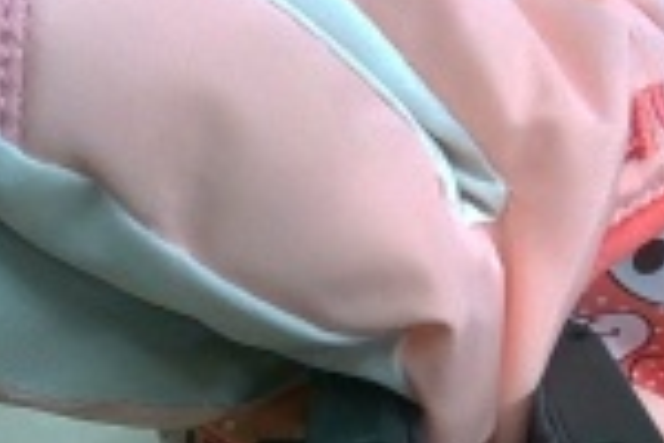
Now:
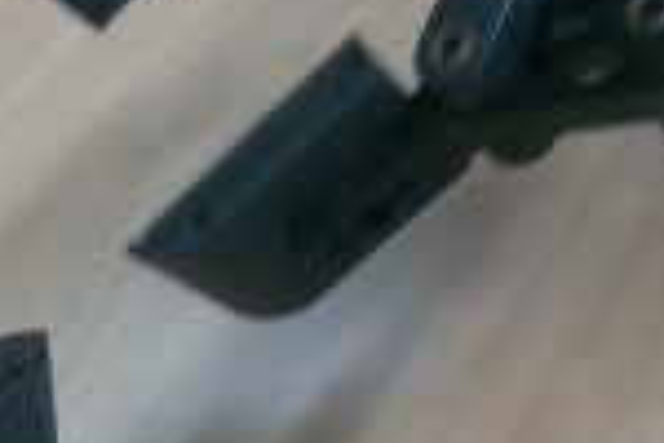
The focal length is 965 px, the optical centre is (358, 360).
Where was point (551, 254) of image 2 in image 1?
out of view
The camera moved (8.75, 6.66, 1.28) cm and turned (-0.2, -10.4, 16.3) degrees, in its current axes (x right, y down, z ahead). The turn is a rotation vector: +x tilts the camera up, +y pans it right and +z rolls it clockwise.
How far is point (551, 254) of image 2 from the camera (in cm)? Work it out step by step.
Match in image 1: out of view, so can't triangulate
Depth by eye ≈ 25.6 cm
